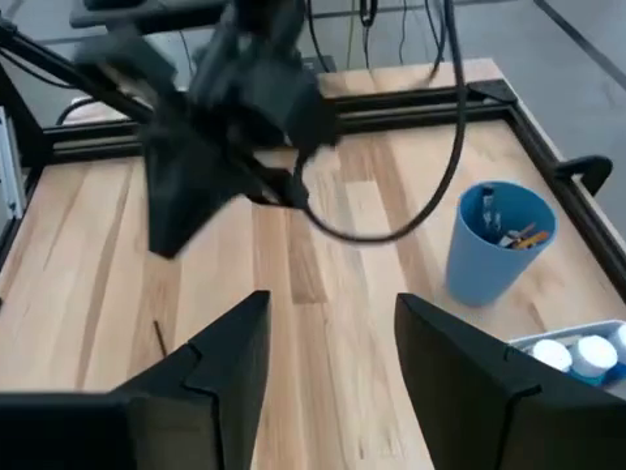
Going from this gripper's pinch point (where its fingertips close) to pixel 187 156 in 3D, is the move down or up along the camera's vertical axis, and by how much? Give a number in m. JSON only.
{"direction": "up", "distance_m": 0.066}

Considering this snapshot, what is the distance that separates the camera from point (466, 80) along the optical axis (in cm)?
73.2

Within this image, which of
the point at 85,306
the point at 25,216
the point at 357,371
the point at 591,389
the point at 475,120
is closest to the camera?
the point at 591,389

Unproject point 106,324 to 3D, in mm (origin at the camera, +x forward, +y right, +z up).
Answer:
(468, -234, -101)

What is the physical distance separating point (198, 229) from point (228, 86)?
0.09m

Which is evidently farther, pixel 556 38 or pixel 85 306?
pixel 556 38

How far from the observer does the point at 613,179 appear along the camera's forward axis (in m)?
1.82

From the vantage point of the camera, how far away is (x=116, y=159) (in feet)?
2.12

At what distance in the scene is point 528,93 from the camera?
7.261ft

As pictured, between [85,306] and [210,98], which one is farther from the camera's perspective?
[85,306]

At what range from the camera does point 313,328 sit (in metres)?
0.46

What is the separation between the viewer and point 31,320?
1.548ft

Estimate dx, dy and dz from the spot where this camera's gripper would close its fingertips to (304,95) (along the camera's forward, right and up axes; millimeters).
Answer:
(133, -11, 98)

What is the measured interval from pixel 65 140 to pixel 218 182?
0.52 m

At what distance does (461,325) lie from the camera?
8.6cm

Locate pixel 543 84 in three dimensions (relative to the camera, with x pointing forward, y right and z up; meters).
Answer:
(2.266, 1.203, 0.789)

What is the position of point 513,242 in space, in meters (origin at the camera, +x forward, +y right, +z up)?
(0.393, 0.182, -0.007)

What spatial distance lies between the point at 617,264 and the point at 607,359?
0.696ft

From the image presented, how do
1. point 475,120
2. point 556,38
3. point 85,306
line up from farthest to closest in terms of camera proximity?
1. point 556,38
2. point 475,120
3. point 85,306

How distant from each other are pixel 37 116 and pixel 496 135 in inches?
28.12

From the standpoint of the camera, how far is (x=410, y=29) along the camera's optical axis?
8.804 feet

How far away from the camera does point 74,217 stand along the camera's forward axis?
0.57 metres

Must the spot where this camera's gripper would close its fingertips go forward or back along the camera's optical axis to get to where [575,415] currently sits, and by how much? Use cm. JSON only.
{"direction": "back", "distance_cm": 6.1}

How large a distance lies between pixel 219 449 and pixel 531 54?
2.89 meters

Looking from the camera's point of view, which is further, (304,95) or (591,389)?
(304,95)

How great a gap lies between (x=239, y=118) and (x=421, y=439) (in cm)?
32.2

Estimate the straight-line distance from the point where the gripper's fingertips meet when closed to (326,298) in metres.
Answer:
0.38
